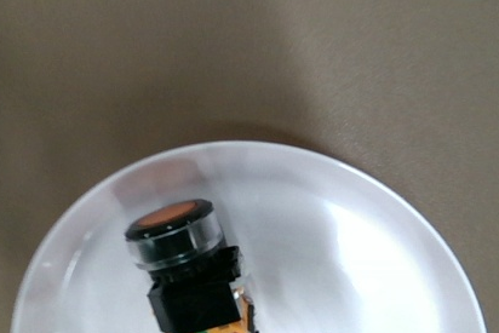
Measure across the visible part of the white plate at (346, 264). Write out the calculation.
Actual size ≈ 17.7 cm
Edges: (17, 302), (476, 302)
Size in the image = 476 − 17 = 459 px
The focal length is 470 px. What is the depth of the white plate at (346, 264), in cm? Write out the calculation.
Depth = focal length × actual size ÷ size in the image = 470 × 17.7 ÷ 459 = 18.1 cm
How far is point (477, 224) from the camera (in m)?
0.181
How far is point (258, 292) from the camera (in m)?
0.192
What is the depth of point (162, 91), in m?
0.189
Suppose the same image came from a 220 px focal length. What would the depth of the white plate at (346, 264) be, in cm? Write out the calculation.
Depth = focal length × actual size ÷ size in the image = 220 × 17.7 ÷ 459 = 8.5 cm
